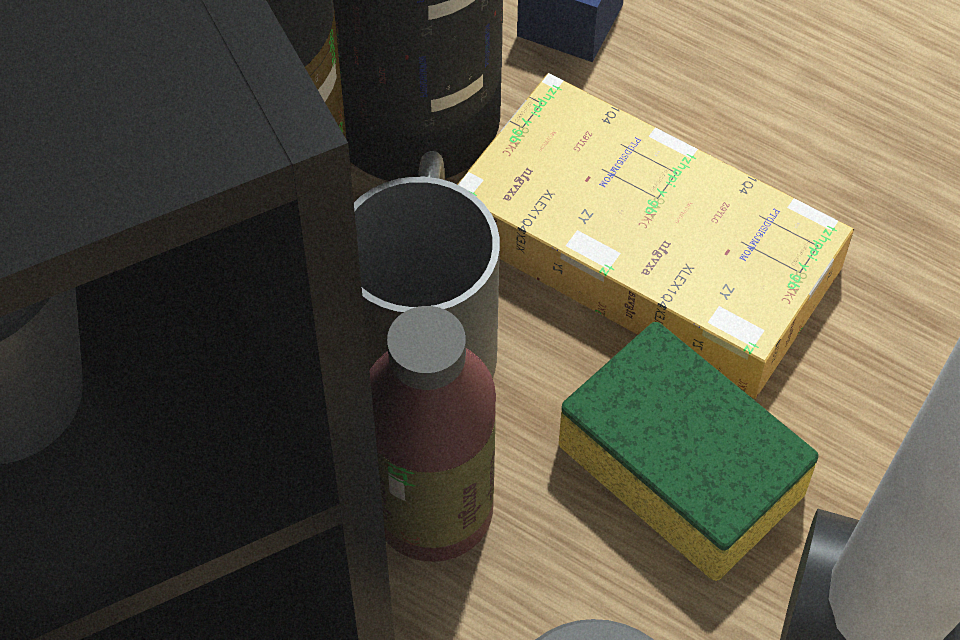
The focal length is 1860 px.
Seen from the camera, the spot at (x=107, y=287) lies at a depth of 656 mm.
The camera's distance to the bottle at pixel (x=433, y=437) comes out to 731 mm.
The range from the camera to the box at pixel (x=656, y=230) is 873 mm.
